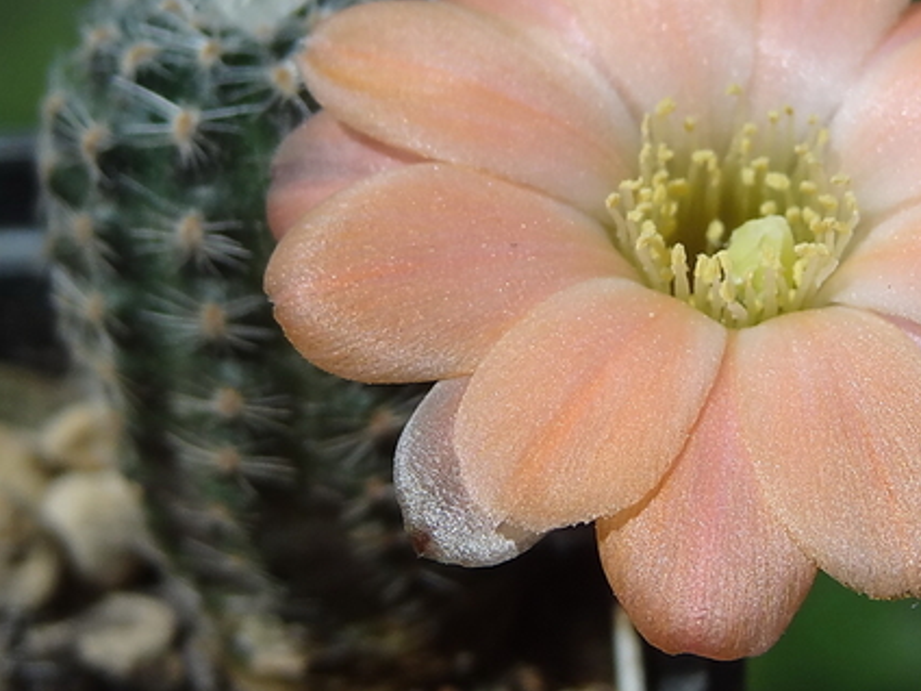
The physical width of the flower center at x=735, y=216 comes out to 0.010 meters.
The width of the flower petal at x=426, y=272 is 0.008 meters.
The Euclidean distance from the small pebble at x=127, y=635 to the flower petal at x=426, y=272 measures 0.041 meters.
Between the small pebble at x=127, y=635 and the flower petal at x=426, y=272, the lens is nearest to the flower petal.
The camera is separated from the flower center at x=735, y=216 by 0.095 meters.
